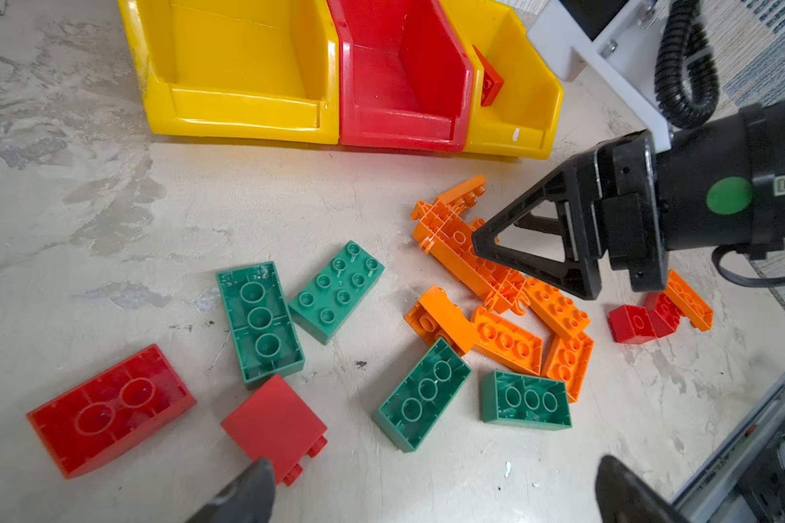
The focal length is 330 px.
To back off from the green lego at (324, 303), should the gripper slide right or left?
=> right
So, are my fingers currently right of the green brick at (405, 416)?
=> yes
In the image, is the green brick at (405, 416) up or down from the green lego at (324, 303)?
=> down
